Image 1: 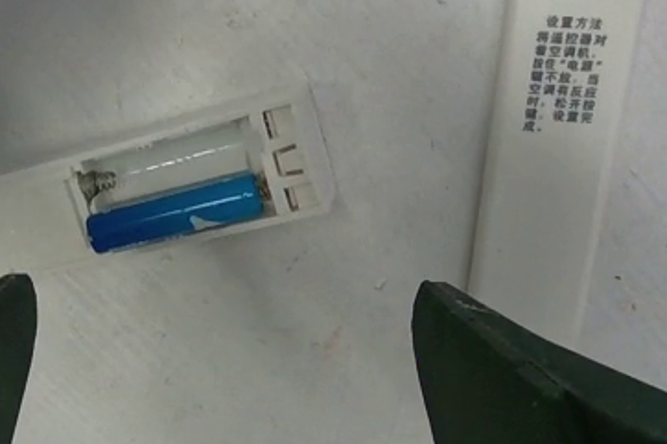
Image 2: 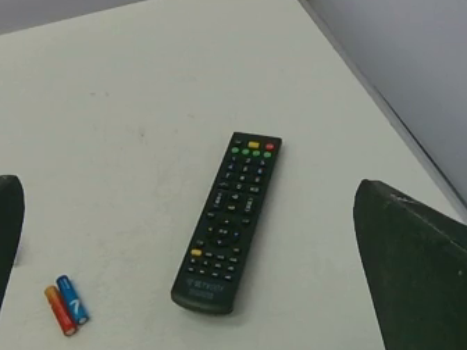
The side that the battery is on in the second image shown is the left.
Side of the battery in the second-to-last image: left.
